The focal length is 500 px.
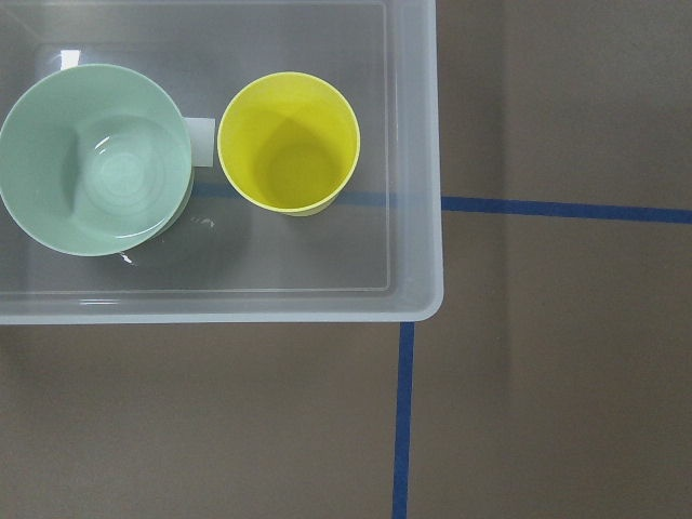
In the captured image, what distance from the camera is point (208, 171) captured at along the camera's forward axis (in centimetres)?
35.4

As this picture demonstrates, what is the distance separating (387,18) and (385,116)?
0.236ft

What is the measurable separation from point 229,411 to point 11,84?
27.9 centimetres

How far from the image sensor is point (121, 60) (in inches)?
14.10

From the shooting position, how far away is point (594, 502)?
1.126 feet

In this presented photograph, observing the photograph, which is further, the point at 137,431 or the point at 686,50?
the point at 686,50

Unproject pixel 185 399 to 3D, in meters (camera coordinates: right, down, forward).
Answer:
(-0.110, 0.094, 0.343)

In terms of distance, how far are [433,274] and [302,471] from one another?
0.176m

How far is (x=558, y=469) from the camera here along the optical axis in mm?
344

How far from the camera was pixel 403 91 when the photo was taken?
13.03 inches

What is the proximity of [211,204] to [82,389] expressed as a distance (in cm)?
15.4

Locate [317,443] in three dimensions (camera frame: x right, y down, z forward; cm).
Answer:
(-2.0, 12.4, 34.3)

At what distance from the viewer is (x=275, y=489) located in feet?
1.117

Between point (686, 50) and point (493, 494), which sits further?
point (686, 50)

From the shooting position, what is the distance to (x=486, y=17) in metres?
0.364

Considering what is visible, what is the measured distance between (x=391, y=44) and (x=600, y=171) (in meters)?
0.174

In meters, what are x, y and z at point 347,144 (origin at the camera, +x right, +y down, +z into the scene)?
(0.001, -0.071, 0.304)

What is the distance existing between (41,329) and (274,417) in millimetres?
171

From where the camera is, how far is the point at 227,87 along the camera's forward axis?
0.358 m

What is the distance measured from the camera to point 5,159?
30.5cm
